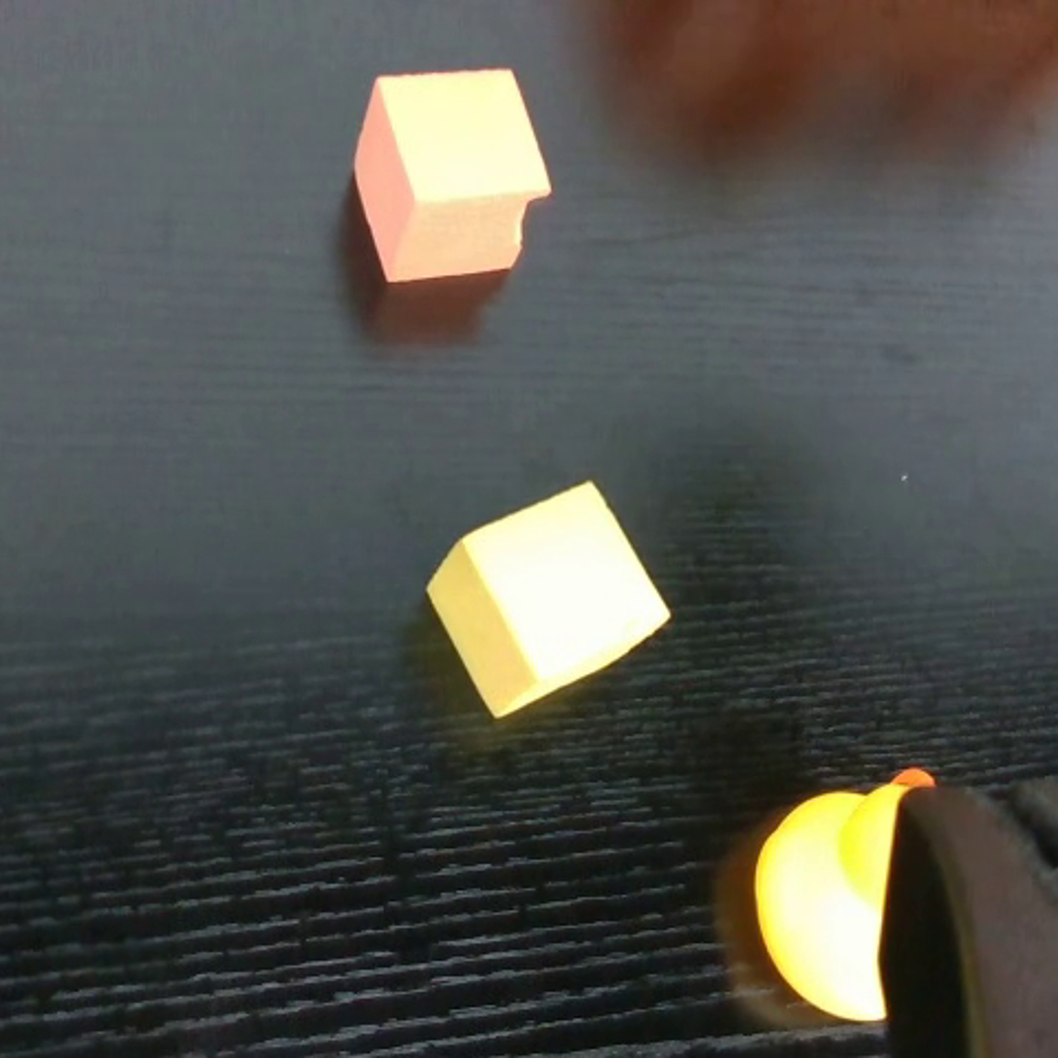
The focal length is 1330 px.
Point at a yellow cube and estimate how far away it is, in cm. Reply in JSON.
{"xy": [541, 596], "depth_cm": 29.5}
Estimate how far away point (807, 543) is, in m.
0.36
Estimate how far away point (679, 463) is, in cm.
36.4
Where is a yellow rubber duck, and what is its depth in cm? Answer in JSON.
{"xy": [821, 876], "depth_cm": 30.4}
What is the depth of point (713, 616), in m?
0.35
